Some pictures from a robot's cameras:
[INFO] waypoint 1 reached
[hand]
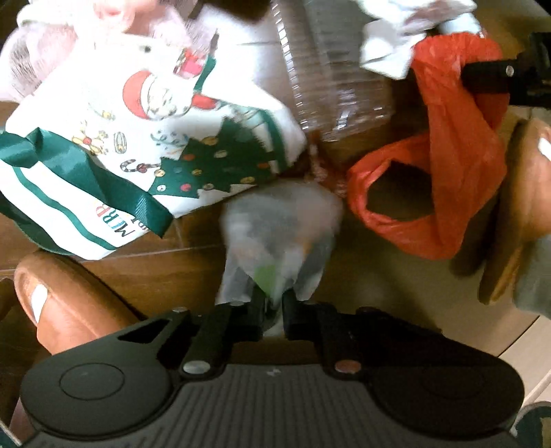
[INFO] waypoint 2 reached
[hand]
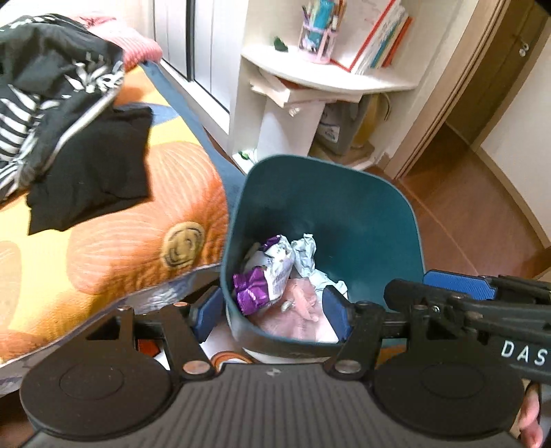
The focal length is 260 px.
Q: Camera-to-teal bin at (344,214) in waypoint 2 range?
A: around 40.3 centimetres
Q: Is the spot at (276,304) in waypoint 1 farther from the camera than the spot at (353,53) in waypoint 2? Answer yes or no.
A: no
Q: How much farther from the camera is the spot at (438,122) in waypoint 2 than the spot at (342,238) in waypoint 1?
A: 56.8 centimetres
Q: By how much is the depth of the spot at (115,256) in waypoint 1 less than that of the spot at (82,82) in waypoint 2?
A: 11.9 centimetres
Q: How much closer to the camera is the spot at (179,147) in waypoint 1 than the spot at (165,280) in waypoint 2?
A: 24.6 centimetres
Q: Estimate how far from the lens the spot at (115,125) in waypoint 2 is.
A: around 33.8 centimetres
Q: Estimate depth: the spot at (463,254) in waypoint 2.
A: around 90.1 centimetres
